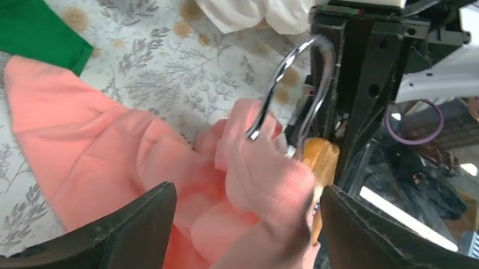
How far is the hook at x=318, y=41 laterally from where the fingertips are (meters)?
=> right 0.050
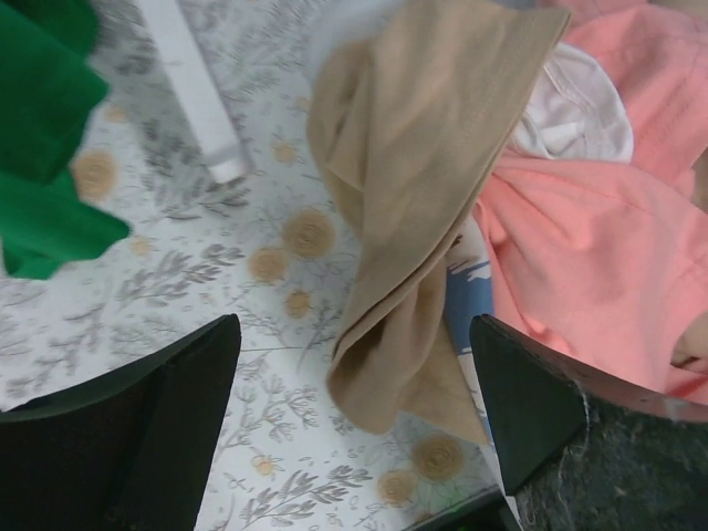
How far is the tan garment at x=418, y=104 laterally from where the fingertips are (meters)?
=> right 0.028
